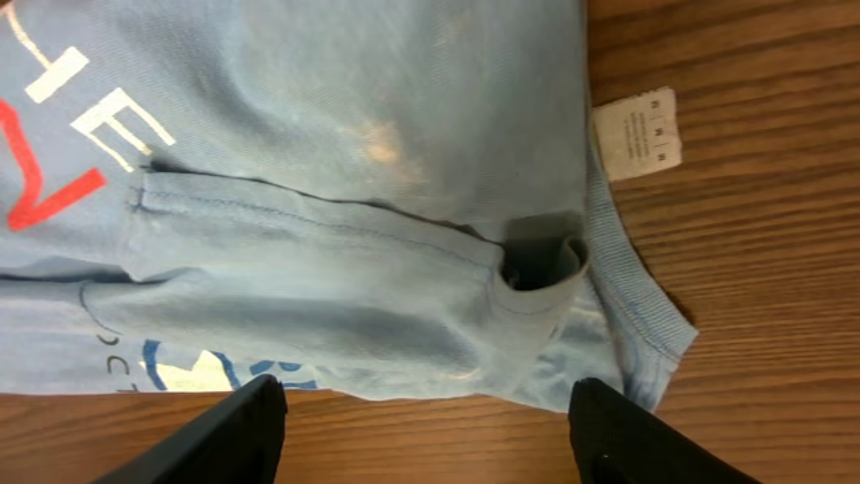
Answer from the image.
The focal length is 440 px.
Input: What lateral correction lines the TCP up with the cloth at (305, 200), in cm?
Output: Roughly 4.3 cm left for the cloth at (305, 200).
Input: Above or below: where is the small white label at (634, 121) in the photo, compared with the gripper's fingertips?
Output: The small white label at (634, 121) appears above the gripper's fingertips in the photo.
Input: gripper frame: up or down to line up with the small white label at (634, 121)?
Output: Move the gripper up.
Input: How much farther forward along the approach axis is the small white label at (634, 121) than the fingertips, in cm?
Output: 6.6 cm along the approach axis.
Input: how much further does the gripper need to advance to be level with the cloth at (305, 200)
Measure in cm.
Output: 7.4 cm.
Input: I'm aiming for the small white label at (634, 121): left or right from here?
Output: I'd say right.
